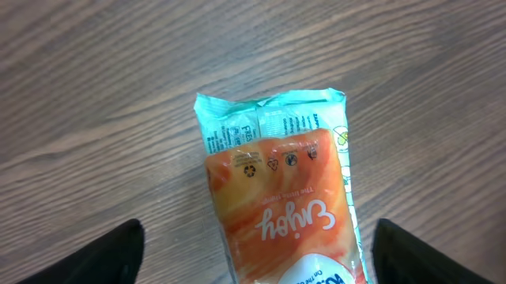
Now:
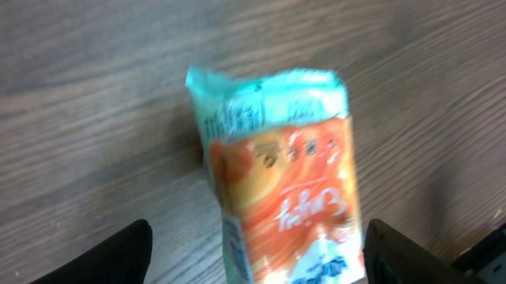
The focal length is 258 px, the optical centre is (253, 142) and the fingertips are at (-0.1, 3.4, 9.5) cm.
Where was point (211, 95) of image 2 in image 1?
[213, 115]
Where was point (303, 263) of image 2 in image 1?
[293, 276]
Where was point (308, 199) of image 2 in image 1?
[294, 210]
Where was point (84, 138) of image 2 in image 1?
[137, 161]
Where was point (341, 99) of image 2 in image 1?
[342, 112]
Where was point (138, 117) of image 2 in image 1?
[179, 143]
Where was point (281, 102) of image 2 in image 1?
[278, 118]
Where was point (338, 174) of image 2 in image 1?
[325, 186]
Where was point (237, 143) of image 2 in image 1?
[218, 153]
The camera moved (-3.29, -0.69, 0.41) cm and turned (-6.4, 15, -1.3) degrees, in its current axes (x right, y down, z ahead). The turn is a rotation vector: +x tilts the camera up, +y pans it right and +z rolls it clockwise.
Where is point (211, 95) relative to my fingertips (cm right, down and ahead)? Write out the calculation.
In image 1: (213, 115)
Lens distortion: small
Corrected for the turn = (213, 115) rotated by (6.4, -15, 1.3) degrees = (139, 80)
Shift in x = 139 − 211 = -72 px
Pixels from centre = 139 − 253 = -114 px
Depth = (focal length × move right − pixels from centre × move ahead) / shift = (258 × (-3.29) − (-114) × 0.41) / (-72) = (-848.82 − (-46.74)) / (-72) = -802.08 / (-72) = 11.1 cm
Right of the camera = (x − centre x) × depth / focal length = (211 − 253) × 11.1 / 258 = -1.8 cm
Down from the camera = (y − centre y) × depth / focal length = (95 − 142) × 11.1 / 258 = -2.0 cm
Offset = (right, down, depth) − fingertips = (-1.8, -2.0, 11.1) − (-0.1, 3.4, 9.5) = (-1.7, -5.4, 1.6) cm
Between the fingers? no
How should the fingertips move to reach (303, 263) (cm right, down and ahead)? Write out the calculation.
In image 1: (293, 276)
Lens distortion: small
Corrected for the turn = (293, 276) rotated by (6.4, -15, 1.3) degrees = (222, 241)
Shift in x = 222 − 303 = -81 px
Pixels from centre = 222 − 253 = -31 px
Depth = (focal length × move right − pixels from centre × move ahead) / shift = (258 × (-3.29) − (-31) × 0.41) / (-81) = (-848.82 − (-12.71)) / (-81) = -836.11 / (-81) = 10.3 cm
Right of the camera = (x − centre x) × depth / focal length = (303 − 253) × 10.3 / 258 = 2.0 cm
Down from the camera = (y − centre y) × depth / focal length = (263 − 142) × 10.3 / 258 = 4.8 cm
Offset = (right, down, depth) − fingertips = (2.0, 4.8, 10.3) − (-0.1, 3.4, 9.5) = (2.1, 1.4, 0.8) cm
Between the fingers? maybe
